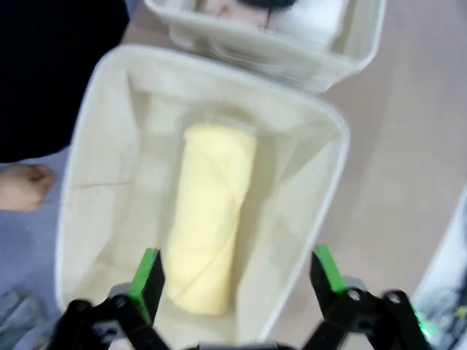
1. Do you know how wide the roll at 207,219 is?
Looks like 7.0cm.
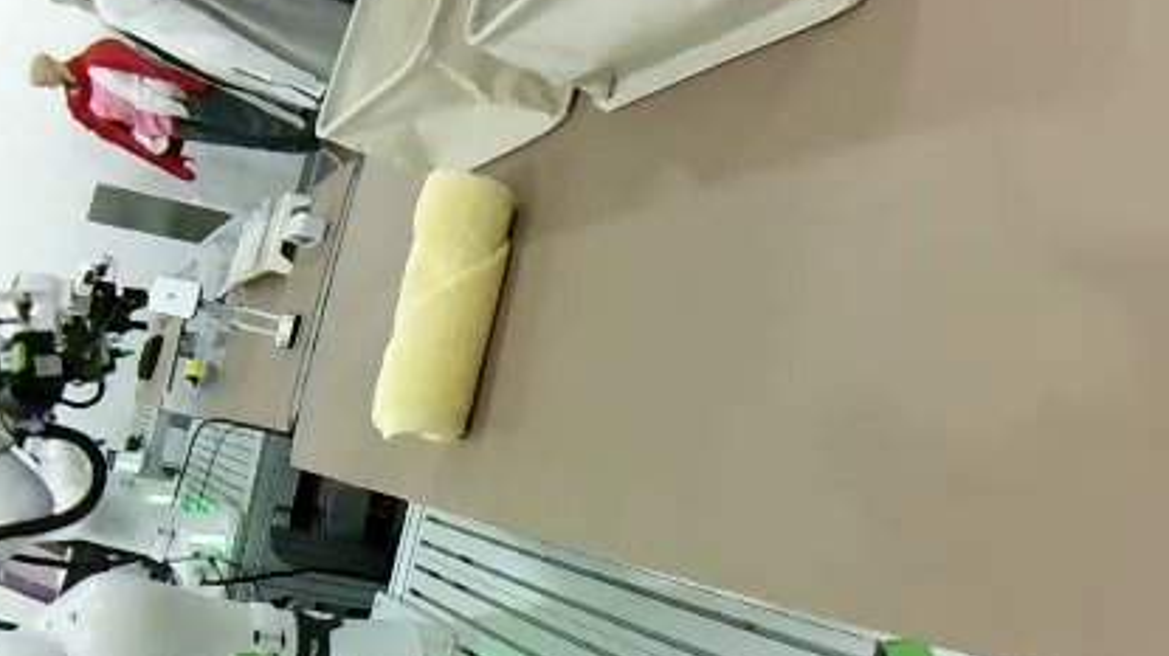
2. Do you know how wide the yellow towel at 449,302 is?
Looks like 7.8cm.
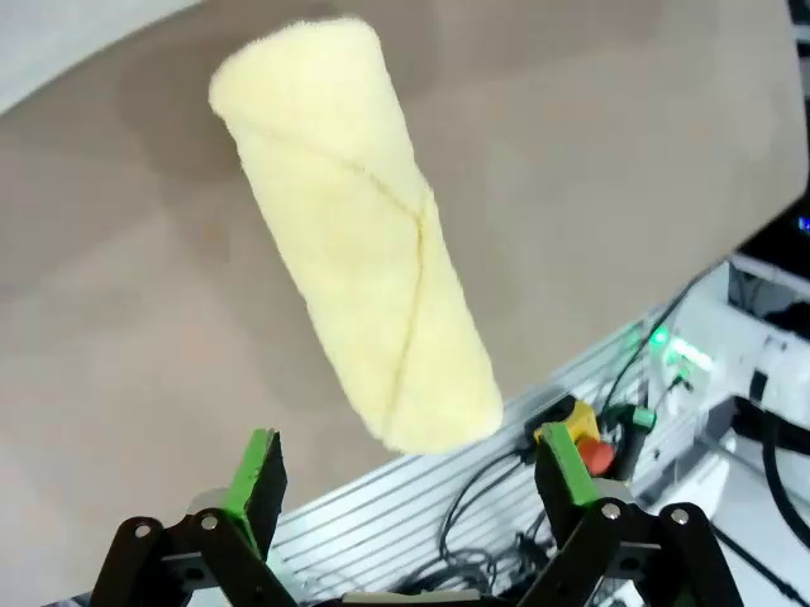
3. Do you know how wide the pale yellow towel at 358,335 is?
Looks like 7.4cm.
